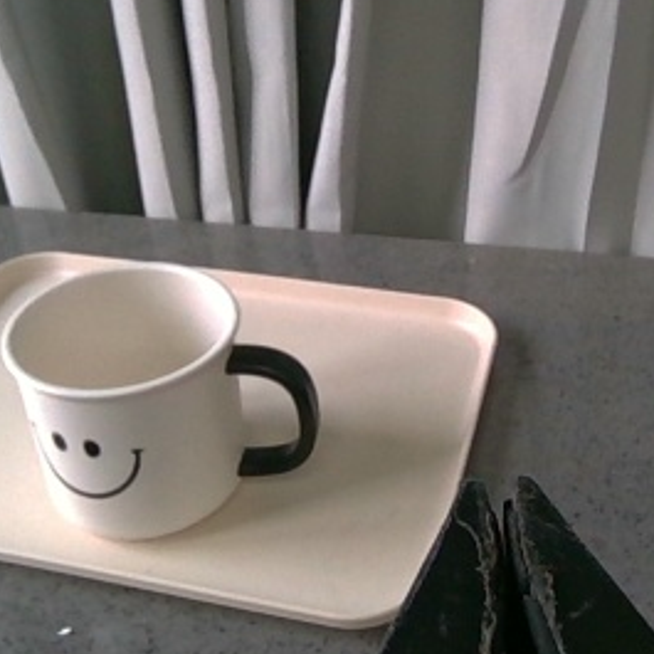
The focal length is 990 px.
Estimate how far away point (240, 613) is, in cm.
38.7
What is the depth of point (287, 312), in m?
0.57
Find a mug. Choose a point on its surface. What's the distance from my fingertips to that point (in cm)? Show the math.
Where the fingertips would meet: pixel (497, 509), depth ~ 10.0 cm
Mug: pixel (119, 356), depth ~ 44.9 cm
Forward = object depth - fingertip depth = 44.9 - 10.0 = 34.9 cm
Right of the fingertips ~ -14.5 cm
Down from the fingertips ~ 0.9 cm
Straight-line distance = sqrt(forward**2 + right**2 + down**2) = sqrt(34.9**2 + (-14.5)**2 + 0.9**2) = 37.8 cm
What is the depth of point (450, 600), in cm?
7.8
